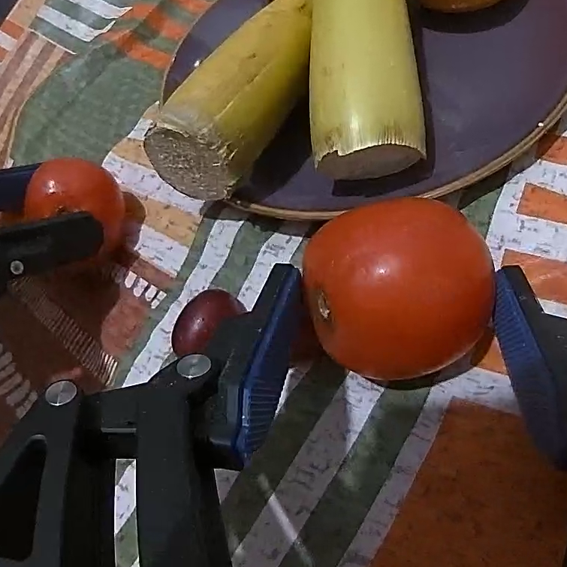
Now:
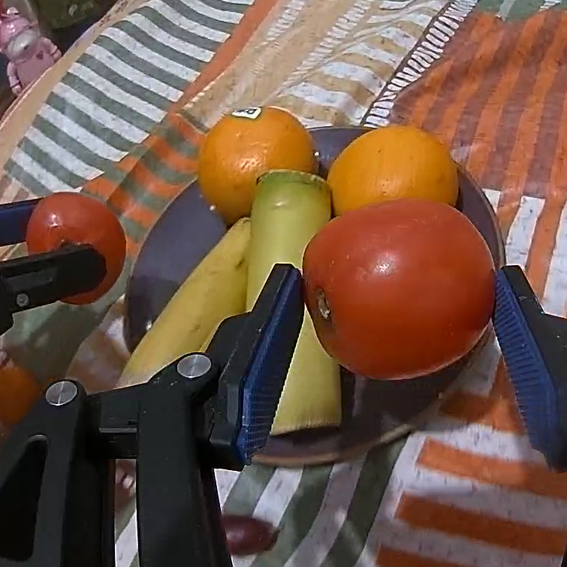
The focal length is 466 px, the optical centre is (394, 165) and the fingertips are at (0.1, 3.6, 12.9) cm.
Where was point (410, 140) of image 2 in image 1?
out of view
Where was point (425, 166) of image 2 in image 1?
out of view
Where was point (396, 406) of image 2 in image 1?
[487, 143]
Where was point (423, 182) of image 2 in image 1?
out of view
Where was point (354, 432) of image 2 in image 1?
[441, 172]
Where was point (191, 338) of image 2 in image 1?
[245, 66]
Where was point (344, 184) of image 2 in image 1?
out of view
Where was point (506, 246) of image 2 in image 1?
out of view
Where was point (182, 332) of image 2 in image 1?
[237, 56]
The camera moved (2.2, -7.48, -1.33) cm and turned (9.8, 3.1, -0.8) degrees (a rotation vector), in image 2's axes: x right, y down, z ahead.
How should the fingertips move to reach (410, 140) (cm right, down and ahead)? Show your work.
Same point in image 1: out of view, so can't triangulate
Depth ≈ 21.6 cm
Right of the camera = (x - centre x) × depth / focal length = (410 - 394) × 21.6 / 466 = 0.7 cm
Down from the camera = (y - centre y) × depth / focal length = (140 - 165) × 21.6 / 466 = -1.2 cm
From the fingertips = (right, down, depth) - fingertips = (0.7, -1.2, 21.6) - (0.1, 3.6, 12.9) = (0.6, -4.8, 8.7) cm
Between the fingers? no
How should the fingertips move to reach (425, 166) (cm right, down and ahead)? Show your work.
Same point in image 1: out of view, so can't triangulate
Depth ≈ 20.7 cm
Right of the camera = (x - centre x) × depth / focal length = (425 - 394) × 20.7 / 466 = 1.4 cm
Down from the camera = (y - centre y) × depth / focal length = (166 - 165) × 20.7 / 466 = 0.0 cm
From the fingertips = (right, down, depth) - fingertips = (1.4, 0.0, 20.7) - (0.1, 3.6, 12.9) = (1.3, -3.6, 7.8) cm
Between the fingers? no
